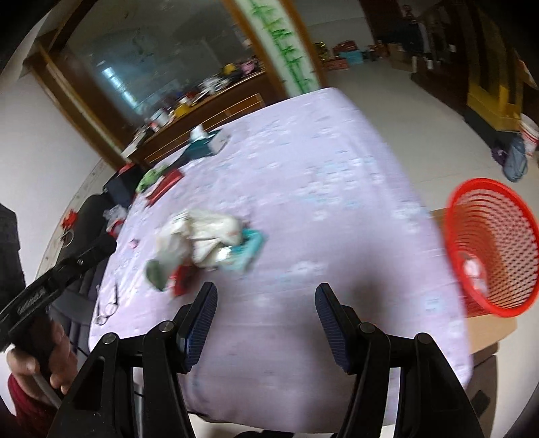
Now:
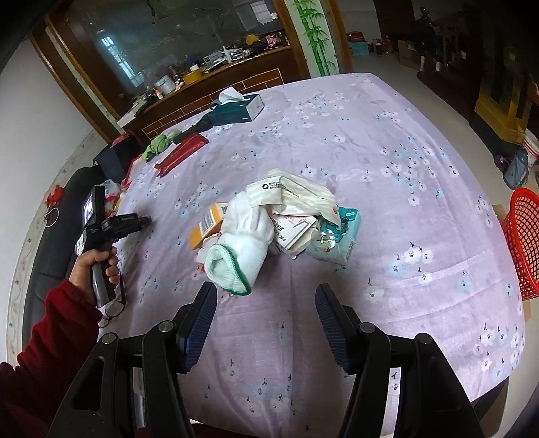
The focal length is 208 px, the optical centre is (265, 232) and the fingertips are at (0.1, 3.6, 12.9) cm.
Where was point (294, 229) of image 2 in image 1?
[203, 249]
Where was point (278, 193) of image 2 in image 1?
[184, 224]
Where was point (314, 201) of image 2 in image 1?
[215, 227]
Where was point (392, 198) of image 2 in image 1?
[299, 216]
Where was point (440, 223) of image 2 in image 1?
[339, 236]
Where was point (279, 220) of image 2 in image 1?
[195, 243]
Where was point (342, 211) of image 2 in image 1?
[245, 233]
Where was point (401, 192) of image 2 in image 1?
[308, 209]
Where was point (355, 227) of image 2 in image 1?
[254, 245]
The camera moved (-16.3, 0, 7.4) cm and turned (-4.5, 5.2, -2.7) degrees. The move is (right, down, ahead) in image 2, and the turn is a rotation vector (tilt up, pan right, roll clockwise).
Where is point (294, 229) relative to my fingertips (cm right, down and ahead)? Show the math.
In image 1: (203, 249)
Lens distortion: small
Corrected for the turn = (203, 249) rotated by (4.5, -5.2, 2.7) degrees = (182, 229)
Shift in x = 182 - 294 = -112 px
Pixels from centre = 182 - 265 = -83 px
Depth = (focal length * move right - pixels from centre * move ahead) / shift = (208 * (-16.3) - (-83) * 7.4) / (-112) = (-3390.4 - (-614.2)) / (-112) = -2776.2 / (-112) = 24.8 cm
Right of the camera = (x - centre x) * depth / focal length = (294 - 265) * 24.8 / 208 = 3.5 cm
Down from the camera = (y - centre y) * depth / focal length = (229 - 232) * 24.8 / 208 = -0.4 cm
From the fingertips = (right, down, depth) - fingertips = (3.5, -0.4, 24.8) - (0.1, 3.6, 12.9) = (3.4, -4.0, 11.9) cm
Between the fingers? no
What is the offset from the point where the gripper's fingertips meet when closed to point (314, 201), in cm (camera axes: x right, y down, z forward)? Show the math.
In image 1: (215, 227)
Lens distortion: small
Corrected for the turn = (215, 227) rotated by (4.5, -5.2, 2.7) degrees = (195, 207)
Shift in x = 195 - 314 = -119 px
Pixels from centre = 195 - 265 = -70 px
Depth = (focal length * move right - pixels from centre * move ahead) / shift = (208 * (-16.3) - (-70) * 7.4) / (-119) = (-3390.4 - (-518)) / (-119) = -2872.4 / (-119) = 24.1 cm
Right of the camera ~ 5.9 cm
Down from the camera ~ -3.7 cm
From the fingertips = (right, down, depth) - fingertips = (5.9, -3.7, 24.1) - (0.1, 3.6, 12.9) = (5.8, -7.3, 11.2) cm
Between the fingers? no
